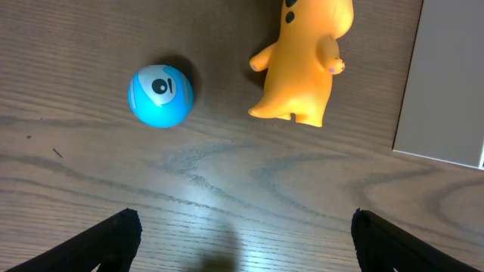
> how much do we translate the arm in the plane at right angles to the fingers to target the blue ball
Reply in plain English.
For a straight-on approach to the blue ball, shift the end effector 0.070 metres left and 0.012 metres up.
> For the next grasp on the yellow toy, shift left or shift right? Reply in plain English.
Relative to my fingers, the yellow toy is on my right.
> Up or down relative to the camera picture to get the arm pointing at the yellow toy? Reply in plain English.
For pointing at the yellow toy, the required shift in the wrist image is up.
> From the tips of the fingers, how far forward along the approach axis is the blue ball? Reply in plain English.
For the fingertips to be even with the blue ball, the arm must advance 0.130 metres.
